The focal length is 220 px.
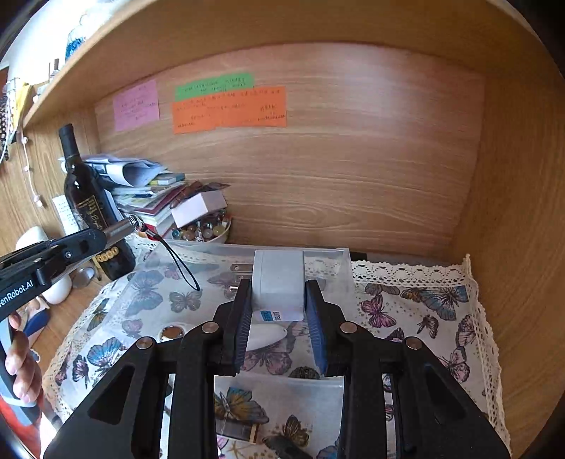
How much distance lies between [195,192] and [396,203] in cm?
32.5

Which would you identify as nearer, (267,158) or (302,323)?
(302,323)

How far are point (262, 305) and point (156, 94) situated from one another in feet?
1.34

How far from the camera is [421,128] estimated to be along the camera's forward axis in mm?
235

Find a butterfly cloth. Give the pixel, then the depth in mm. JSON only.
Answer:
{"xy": [424, 311], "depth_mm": 241}

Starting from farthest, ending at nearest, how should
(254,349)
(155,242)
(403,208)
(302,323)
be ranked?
(155,242), (403,208), (302,323), (254,349)

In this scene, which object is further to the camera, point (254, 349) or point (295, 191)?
point (295, 191)

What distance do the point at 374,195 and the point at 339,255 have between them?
0.13m

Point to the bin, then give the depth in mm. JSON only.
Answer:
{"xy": [328, 252], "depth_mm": 255}

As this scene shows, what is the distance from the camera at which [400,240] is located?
34.4cm

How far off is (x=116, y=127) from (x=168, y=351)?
1.680 ft

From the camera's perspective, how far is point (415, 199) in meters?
0.30

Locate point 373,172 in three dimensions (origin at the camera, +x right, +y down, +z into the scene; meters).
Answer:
(0.146, -0.094, 0.298)

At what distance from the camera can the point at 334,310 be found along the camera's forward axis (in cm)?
9.1

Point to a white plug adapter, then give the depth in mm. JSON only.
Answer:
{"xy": [279, 282], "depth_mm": 104}

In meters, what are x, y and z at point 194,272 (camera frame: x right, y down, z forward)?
(-0.133, 0.062, 0.329)

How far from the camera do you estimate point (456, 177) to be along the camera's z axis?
25.1cm

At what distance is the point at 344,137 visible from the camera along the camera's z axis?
0.924 ft

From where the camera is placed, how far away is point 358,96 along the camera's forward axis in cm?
24.1

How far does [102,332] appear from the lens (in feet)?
0.72
